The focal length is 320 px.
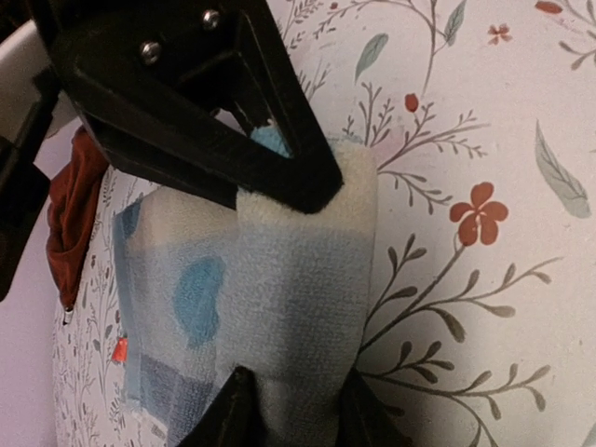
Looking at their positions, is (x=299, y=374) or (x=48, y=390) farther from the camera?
(x=48, y=390)

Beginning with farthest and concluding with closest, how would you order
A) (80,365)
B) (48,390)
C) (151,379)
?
(48,390) → (80,365) → (151,379)

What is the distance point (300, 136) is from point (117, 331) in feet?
0.736

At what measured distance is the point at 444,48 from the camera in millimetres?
99

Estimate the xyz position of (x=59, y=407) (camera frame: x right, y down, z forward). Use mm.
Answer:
(-378, 301, 348)

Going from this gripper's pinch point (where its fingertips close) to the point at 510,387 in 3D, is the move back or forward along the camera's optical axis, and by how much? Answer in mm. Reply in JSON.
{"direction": "back", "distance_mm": 30}

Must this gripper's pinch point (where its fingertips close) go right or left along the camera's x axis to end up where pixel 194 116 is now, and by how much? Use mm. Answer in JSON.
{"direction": "left", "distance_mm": 26}

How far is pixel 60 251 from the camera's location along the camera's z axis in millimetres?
330

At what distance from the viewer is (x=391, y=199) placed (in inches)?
4.00

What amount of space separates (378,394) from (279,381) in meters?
0.033

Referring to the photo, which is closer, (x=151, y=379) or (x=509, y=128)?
(x=509, y=128)

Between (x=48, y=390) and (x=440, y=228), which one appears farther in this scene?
(x=48, y=390)

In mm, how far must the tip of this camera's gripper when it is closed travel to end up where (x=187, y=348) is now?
67

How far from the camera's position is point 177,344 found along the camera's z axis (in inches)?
5.55

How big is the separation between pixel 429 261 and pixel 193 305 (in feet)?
0.342

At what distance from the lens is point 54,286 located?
1.441 ft

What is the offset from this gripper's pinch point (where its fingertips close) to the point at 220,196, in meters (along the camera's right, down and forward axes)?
(-0.024, -0.059, 0.004)

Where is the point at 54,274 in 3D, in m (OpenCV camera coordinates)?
(-0.326, 0.075, 0.340)

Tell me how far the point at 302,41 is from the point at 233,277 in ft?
0.429

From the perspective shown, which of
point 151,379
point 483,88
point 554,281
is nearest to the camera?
point 554,281

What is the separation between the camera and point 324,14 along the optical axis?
0.148 meters

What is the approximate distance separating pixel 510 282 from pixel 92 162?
15.39 inches

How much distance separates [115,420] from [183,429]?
0.137m

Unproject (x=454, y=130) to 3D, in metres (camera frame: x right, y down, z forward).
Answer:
(0.052, -0.029, 0.092)

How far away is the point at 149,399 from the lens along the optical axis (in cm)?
16.0

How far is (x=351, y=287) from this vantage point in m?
0.087

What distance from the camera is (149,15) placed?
0.231 feet
